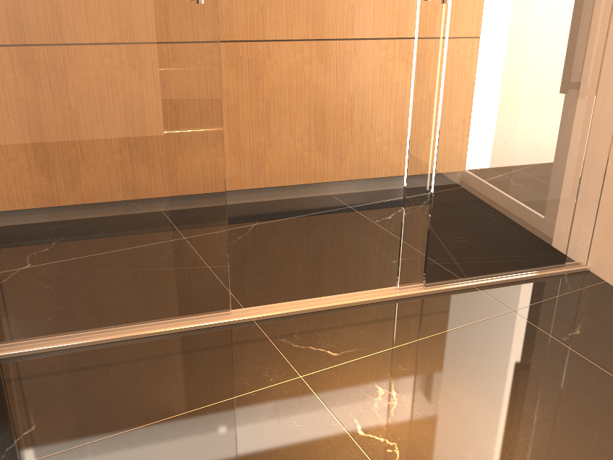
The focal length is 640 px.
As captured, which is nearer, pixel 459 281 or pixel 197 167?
pixel 197 167

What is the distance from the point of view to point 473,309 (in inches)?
106

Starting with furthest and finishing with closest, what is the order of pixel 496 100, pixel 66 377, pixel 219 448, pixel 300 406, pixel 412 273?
pixel 412 273, pixel 496 100, pixel 66 377, pixel 300 406, pixel 219 448

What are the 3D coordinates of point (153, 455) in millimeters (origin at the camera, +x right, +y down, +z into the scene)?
(-451, 665, 1912)

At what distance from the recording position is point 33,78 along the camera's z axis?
6.78 ft

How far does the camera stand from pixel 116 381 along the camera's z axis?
7.34ft

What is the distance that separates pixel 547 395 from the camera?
85.6 inches

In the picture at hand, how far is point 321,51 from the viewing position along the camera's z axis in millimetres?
3537

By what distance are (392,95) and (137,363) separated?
221 cm

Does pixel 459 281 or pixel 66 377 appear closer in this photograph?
pixel 66 377

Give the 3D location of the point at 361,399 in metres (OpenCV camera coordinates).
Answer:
(0.19, 0.57, 2.15)

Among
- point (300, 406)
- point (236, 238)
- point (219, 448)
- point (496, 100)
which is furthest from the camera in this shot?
point (236, 238)

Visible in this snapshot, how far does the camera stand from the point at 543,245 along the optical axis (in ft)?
9.55

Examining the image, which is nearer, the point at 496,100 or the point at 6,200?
the point at 6,200

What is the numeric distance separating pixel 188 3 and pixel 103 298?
1.11 meters

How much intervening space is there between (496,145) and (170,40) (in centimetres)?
136

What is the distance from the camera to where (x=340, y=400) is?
2146 millimetres

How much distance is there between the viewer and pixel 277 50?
3.47 m

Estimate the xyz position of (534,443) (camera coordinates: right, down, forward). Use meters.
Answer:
(0.70, 0.66, 1.96)

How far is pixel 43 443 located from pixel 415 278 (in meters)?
1.59

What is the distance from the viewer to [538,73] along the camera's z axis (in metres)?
2.55

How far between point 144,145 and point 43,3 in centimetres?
53

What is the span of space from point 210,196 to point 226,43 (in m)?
1.31
